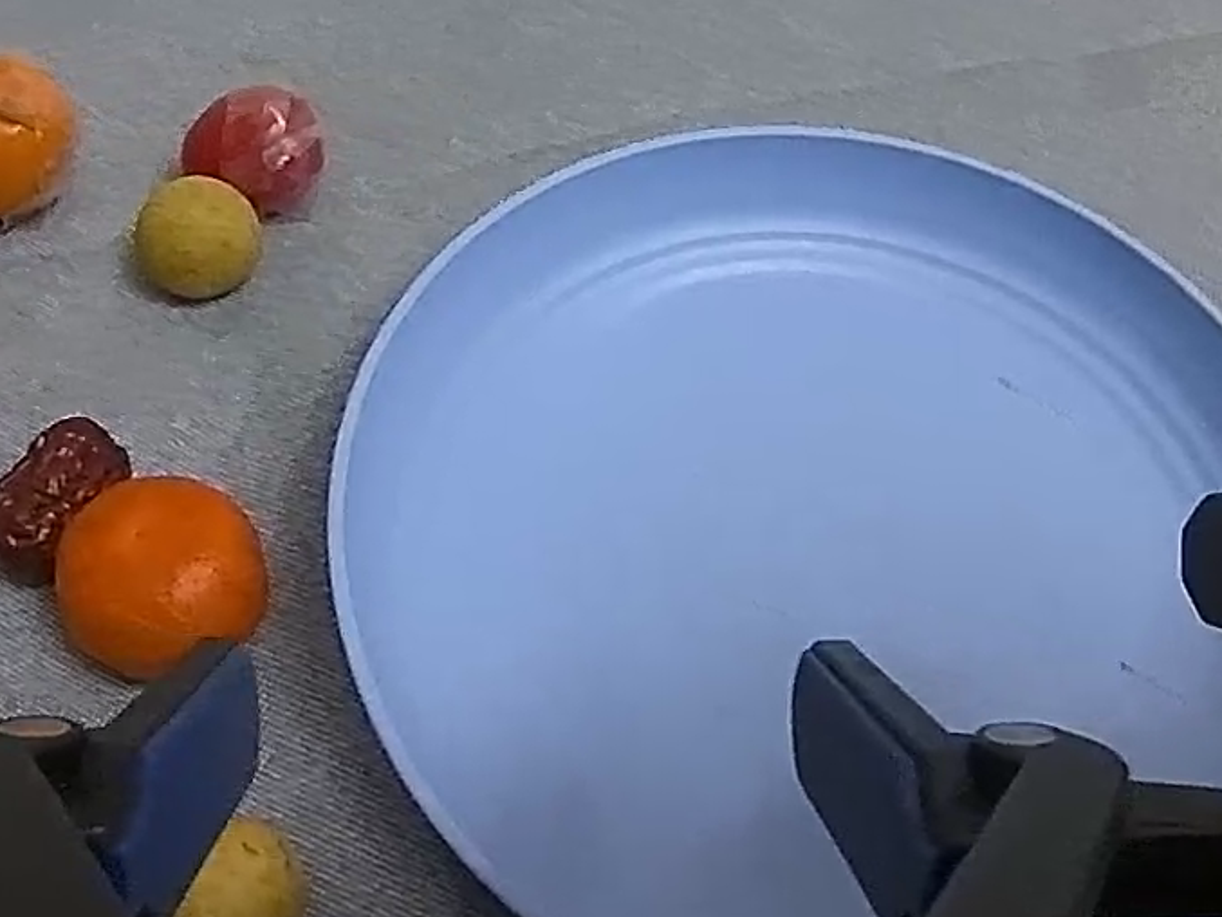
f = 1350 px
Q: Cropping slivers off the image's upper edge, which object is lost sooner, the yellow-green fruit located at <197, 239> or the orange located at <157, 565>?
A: the yellow-green fruit
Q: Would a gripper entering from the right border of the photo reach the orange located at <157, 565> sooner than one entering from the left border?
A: no
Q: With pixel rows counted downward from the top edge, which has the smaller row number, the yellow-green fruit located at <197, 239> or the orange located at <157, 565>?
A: the yellow-green fruit
